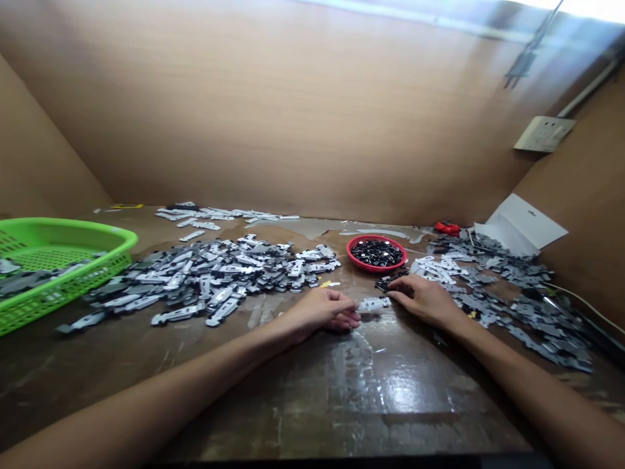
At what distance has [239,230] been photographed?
0.613m

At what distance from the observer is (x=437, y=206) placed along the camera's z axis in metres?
0.584

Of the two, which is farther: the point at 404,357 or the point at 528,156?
the point at 528,156

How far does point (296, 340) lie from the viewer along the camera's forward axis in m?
0.273

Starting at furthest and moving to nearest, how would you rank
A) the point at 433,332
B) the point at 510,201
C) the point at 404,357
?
1. the point at 510,201
2. the point at 433,332
3. the point at 404,357

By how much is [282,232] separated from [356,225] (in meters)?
0.234

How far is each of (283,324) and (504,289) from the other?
49.5cm

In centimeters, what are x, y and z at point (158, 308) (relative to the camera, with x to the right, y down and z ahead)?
(-24.9, 16.2, 39.1)

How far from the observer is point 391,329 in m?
0.325

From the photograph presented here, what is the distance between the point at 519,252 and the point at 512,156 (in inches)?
13.52

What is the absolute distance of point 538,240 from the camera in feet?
1.399

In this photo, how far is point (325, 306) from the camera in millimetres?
284

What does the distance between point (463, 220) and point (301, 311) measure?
2.154 ft

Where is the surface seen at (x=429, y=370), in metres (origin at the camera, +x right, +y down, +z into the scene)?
(0.165, 0.255, 0.266)

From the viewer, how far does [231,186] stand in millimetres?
670

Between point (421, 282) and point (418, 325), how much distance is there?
0.099 metres

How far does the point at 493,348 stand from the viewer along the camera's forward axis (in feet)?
0.775

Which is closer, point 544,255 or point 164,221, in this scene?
point 544,255

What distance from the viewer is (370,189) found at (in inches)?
21.85

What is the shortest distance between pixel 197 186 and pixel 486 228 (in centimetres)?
93.2

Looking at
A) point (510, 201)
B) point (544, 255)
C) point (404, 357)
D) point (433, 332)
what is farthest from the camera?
point (510, 201)

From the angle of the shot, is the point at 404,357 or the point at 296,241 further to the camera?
the point at 296,241

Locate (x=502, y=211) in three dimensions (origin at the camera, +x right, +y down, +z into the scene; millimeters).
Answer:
(591, -95, 547)
